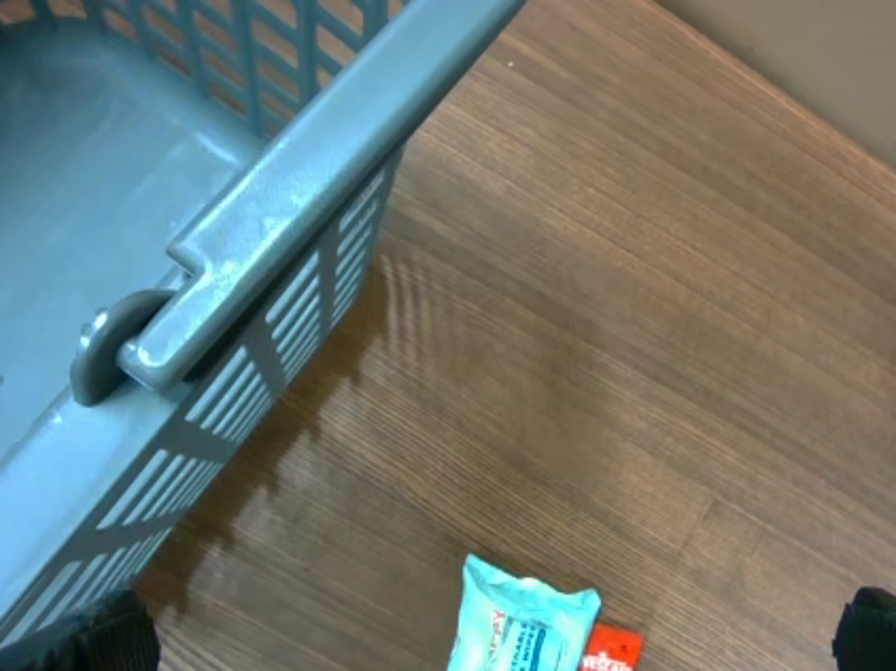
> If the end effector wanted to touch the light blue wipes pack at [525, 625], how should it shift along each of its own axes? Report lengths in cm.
right: 1.4 centimetres; down: 20.7 centimetres; forward: 20.4 centimetres
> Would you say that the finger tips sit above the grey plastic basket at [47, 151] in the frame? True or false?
false
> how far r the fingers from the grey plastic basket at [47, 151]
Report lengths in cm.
roughly 39.5 centimetres
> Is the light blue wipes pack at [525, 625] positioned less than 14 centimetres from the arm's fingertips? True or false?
false
